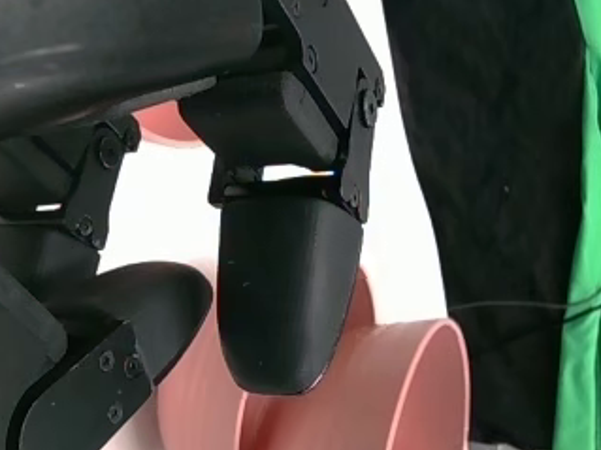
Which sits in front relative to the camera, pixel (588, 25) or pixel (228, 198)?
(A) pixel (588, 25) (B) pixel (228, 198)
(B)
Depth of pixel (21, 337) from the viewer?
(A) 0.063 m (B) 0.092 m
(B)
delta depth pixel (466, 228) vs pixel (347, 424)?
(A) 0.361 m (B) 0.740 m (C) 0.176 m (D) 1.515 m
(B)
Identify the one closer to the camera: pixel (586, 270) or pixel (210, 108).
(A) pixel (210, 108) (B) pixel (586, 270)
(A)
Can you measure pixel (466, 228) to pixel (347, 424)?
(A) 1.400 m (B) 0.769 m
(B)
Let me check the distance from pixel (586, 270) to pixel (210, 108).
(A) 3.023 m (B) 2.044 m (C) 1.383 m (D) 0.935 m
(D)
